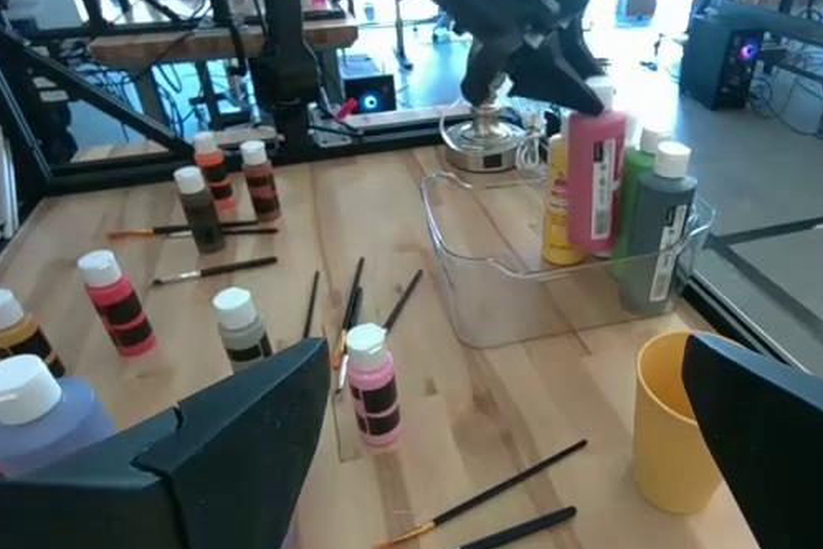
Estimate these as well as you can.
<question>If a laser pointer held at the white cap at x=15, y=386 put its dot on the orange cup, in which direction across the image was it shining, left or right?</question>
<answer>right</answer>
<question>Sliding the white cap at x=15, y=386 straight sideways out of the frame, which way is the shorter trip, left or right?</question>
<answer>left</answer>
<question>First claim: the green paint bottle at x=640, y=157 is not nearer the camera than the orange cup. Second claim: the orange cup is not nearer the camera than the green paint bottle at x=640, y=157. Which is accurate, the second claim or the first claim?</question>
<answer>the first claim</answer>
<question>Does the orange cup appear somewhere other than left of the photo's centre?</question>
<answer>yes</answer>
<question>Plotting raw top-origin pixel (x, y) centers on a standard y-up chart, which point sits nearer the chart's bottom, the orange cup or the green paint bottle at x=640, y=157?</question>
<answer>the green paint bottle</answer>
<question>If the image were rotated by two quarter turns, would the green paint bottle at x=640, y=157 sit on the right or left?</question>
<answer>left</answer>
